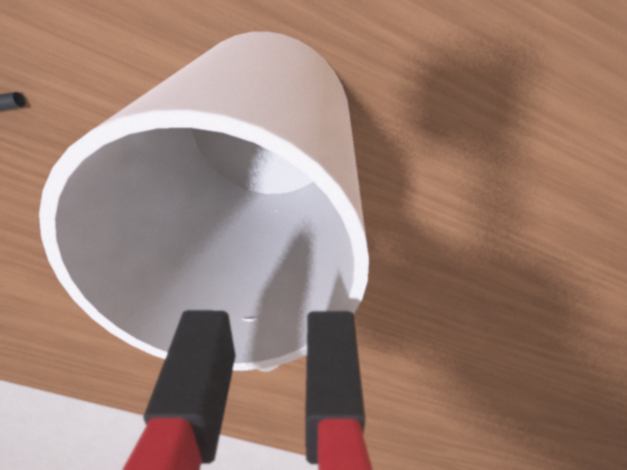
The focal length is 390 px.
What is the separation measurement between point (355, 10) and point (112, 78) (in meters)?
0.105

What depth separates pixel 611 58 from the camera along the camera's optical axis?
0.155 m

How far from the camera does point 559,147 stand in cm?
17.6

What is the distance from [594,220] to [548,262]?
31 mm

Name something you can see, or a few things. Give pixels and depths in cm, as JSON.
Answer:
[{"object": "mug", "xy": [216, 204], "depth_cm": 16.8}]

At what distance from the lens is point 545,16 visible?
147 millimetres

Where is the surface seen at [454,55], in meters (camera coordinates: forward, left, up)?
(0.156, -0.056, 0.072)

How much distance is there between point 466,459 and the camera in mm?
335

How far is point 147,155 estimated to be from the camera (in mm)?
130

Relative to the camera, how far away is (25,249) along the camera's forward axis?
220 millimetres

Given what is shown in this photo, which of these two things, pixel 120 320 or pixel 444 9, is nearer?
pixel 120 320

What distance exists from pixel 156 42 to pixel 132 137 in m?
0.069

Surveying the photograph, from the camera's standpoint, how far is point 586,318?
0.236 metres

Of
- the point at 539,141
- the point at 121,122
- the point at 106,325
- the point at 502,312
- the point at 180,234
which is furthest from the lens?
the point at 502,312

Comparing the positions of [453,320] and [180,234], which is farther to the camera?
[453,320]

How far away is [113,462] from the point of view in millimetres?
1900

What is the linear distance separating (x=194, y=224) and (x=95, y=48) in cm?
8.5

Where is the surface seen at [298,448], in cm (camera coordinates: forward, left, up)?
(33.4, 1.3, -18.4)
